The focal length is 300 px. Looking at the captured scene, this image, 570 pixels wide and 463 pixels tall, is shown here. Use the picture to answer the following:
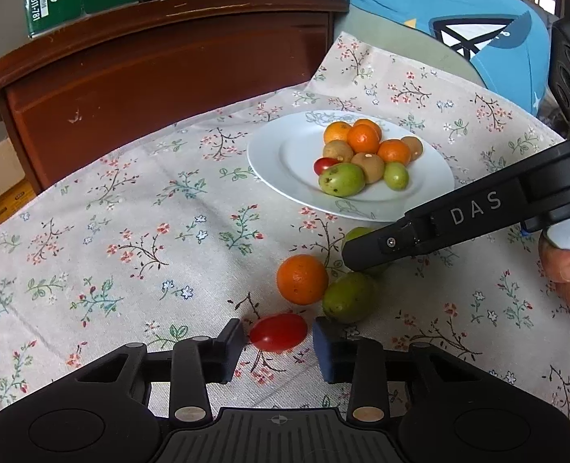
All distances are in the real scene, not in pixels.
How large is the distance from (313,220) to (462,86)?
277 millimetres

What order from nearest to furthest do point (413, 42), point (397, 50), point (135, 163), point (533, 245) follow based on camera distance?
point (533, 245) < point (135, 163) < point (413, 42) < point (397, 50)

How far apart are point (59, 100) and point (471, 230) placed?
0.34 m

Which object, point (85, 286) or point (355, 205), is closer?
point (85, 286)

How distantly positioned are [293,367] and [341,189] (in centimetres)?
14.1

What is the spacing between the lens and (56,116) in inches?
8.86

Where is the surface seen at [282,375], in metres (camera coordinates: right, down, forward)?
(-0.001, 0.076, 0.149)

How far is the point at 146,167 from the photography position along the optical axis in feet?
0.94

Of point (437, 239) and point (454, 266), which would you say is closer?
point (437, 239)

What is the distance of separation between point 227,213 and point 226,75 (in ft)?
0.69

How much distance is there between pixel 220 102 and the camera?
0.36m

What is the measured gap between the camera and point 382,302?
0.18 m

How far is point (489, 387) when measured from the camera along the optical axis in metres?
0.06

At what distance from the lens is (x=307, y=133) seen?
33.2cm

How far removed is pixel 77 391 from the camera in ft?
0.19

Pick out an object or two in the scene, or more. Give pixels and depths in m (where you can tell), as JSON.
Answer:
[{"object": "white plate", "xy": [279, 162], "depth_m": 0.279}, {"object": "green carton", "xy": [56, 0]}, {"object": "dark wooden cabinet", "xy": [166, 80], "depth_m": 0.293}, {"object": "green fruit", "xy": [347, 297], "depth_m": 0.158}, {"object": "red tomato", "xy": [279, 332], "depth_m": 0.152}]

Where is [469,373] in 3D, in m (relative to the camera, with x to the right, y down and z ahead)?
(0.055, 0.040, 0.070)

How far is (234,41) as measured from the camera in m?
0.32
